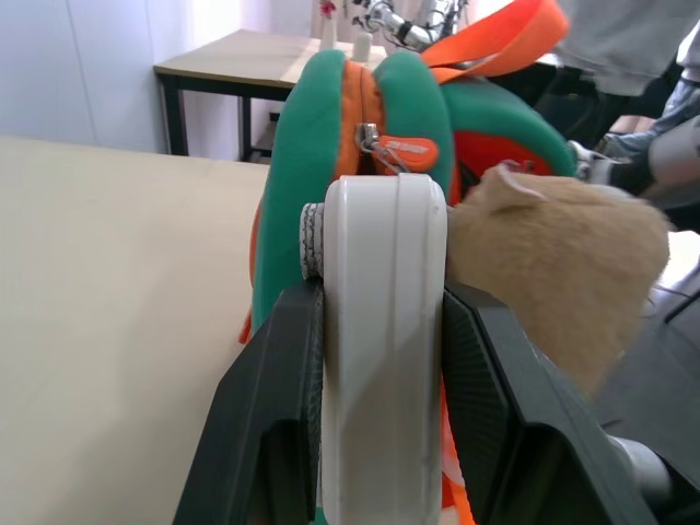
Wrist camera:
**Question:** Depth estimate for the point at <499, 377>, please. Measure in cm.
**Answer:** 6.3 cm.

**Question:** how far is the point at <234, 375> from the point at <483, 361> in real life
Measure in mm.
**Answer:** 38 mm.

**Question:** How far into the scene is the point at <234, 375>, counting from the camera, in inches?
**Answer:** 2.6 in.

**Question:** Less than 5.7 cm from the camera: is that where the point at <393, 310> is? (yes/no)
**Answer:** No.

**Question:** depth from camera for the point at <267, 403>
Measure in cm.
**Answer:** 6.1 cm.

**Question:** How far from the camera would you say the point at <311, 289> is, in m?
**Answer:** 0.089 m.

